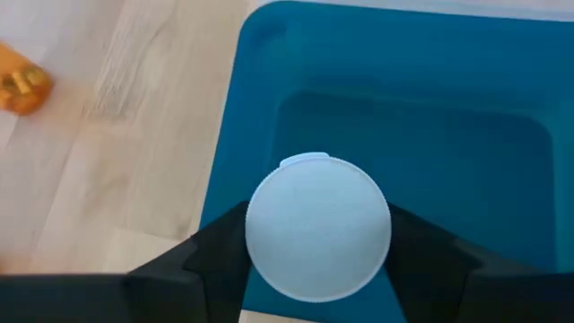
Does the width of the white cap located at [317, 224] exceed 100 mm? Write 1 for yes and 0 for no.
0
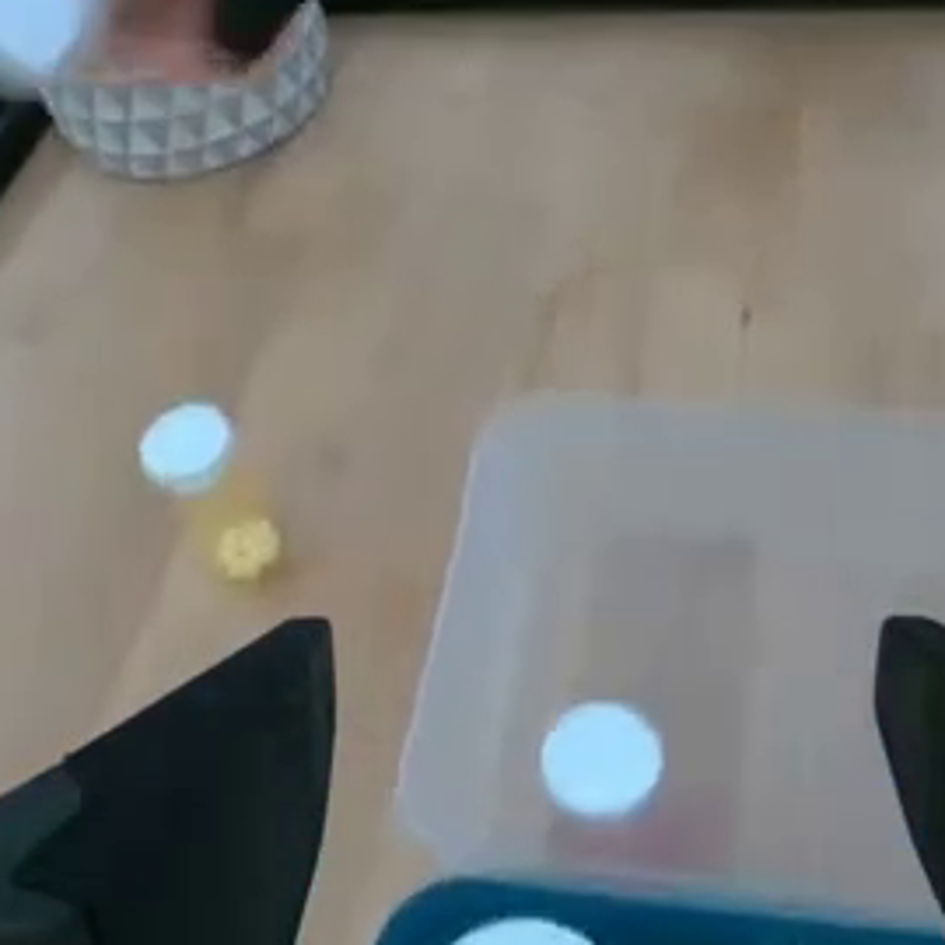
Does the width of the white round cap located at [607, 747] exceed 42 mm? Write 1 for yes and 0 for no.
0
